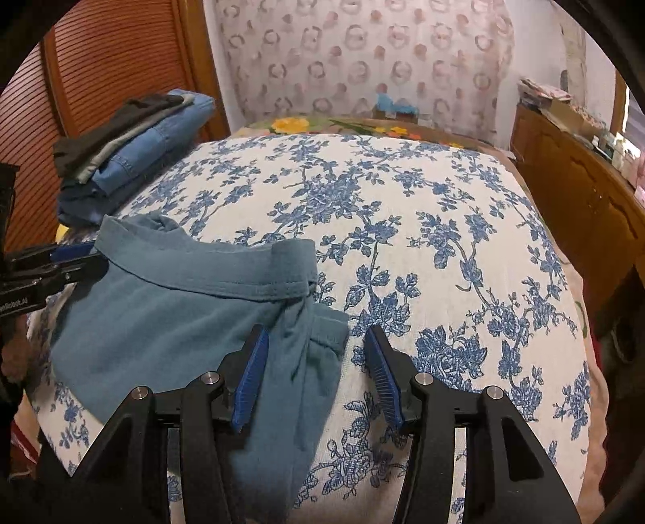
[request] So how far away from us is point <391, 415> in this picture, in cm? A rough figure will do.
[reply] about 7 cm
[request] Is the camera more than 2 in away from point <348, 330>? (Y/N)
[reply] Y
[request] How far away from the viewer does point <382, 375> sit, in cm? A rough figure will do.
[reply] about 9 cm
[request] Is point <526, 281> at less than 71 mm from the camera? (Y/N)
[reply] N
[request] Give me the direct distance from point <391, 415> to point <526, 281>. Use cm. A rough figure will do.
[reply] about 15 cm
